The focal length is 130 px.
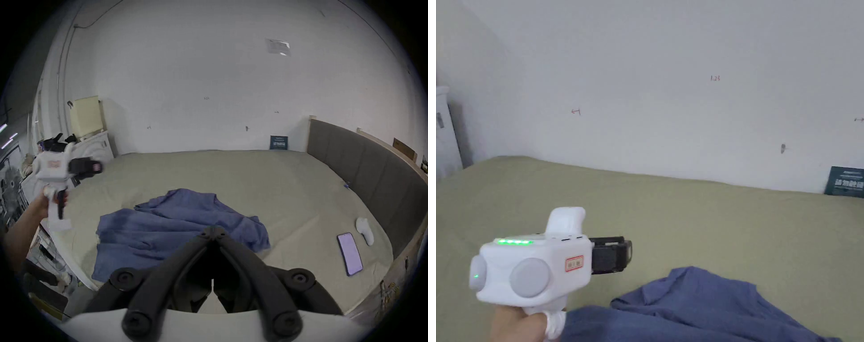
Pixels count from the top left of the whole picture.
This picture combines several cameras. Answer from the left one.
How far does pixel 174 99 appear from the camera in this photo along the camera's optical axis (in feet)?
3.298

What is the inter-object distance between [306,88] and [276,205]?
3.580 feet

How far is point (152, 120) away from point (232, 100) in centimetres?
80.5

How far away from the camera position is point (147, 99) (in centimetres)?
102.2

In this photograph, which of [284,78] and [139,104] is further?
[139,104]

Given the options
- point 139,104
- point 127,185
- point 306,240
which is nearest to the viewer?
point 306,240

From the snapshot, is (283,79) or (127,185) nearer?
(127,185)

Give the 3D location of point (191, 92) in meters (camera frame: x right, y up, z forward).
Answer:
(-0.197, 0.690, 0.961)

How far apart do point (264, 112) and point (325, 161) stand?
63.3 centimetres

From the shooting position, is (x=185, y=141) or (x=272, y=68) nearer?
(x=272, y=68)

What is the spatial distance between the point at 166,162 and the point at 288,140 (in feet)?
3.556

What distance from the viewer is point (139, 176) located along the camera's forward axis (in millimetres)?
754

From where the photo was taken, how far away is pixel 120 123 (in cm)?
117.0

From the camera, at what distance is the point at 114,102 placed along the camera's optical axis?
104.6cm

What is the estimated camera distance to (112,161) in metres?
1.087

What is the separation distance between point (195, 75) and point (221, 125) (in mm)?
515

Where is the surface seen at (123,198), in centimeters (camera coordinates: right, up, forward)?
(-47.3, -14.2, 54.4)

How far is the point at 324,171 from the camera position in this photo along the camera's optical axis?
1.929 feet

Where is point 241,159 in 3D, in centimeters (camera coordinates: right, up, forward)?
(19.6, 8.5, 89.7)

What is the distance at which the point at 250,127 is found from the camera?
1044mm

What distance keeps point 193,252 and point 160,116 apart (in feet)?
4.216

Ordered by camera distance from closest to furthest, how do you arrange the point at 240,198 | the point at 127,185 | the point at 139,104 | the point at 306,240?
1. the point at 306,240
2. the point at 240,198
3. the point at 127,185
4. the point at 139,104

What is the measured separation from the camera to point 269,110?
94.4cm
